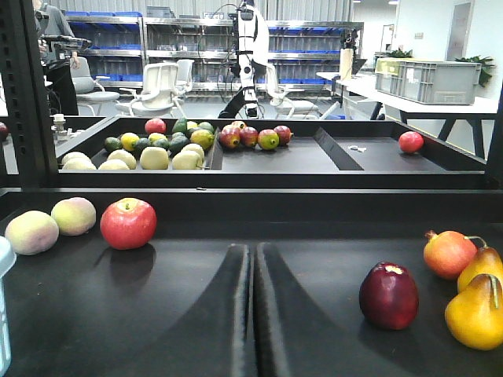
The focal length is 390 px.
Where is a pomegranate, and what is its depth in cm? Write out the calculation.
Position in the image: (449, 253)
Opposite edges: (449, 279), (451, 231)
Size in the image = sqrt((451 - 449)**2 + (279 - 231)**2) = 48 px
True size ~ 7.9 cm
Distance = focal length * true size / size in the image = 390 * 7.9 / 48 = 64.2 cm
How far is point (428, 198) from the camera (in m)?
0.851
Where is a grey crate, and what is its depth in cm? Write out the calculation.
Position in the image: (427, 78)
Opposite edges: (439, 104), (440, 62)
Size in the image = sqrt((440 - 439)**2 + (104 - 62)**2) = 42 px
True size ~ 22.5 cm
Distance = focal length * true size / size in the image = 390 * 22.5 / 42 = 208.9 cm
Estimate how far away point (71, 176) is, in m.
0.923
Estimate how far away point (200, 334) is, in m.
0.070
